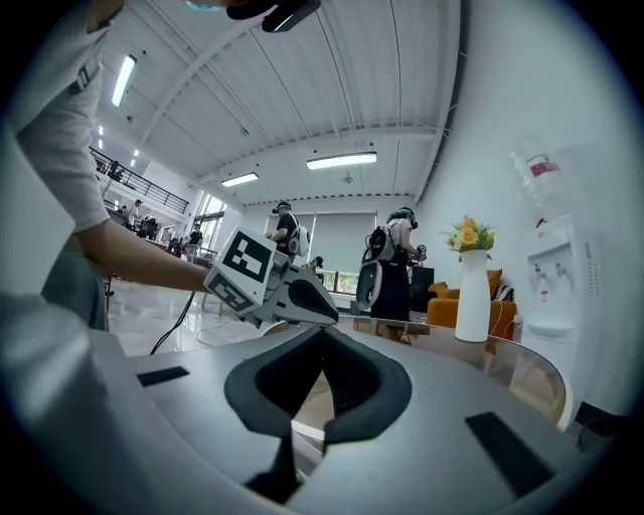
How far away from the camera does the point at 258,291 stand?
0.160 m

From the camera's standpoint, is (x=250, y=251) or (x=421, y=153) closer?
(x=250, y=251)

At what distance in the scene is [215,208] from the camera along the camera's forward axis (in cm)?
480.7

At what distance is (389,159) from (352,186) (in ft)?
3.842

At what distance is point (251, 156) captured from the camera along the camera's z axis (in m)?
2.664

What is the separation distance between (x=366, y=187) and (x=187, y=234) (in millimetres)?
6936

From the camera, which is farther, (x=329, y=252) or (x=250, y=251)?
(x=329, y=252)

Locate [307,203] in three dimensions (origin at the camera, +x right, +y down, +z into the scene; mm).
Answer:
(-483, -1410, 4320)

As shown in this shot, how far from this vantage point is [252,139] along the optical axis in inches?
89.95

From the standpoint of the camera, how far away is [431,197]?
8.309 feet

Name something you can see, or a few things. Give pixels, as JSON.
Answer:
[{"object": "water dispenser", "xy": [548, 271]}]

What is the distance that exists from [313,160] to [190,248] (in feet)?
14.945

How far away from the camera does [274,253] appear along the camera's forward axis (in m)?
0.204

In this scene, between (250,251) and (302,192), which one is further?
(302,192)

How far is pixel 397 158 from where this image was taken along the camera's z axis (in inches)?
92.57

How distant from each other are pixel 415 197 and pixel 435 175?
0.943m

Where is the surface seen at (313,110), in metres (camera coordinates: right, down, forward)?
(-0.150, -2.036, 1.714)

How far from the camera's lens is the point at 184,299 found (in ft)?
5.494
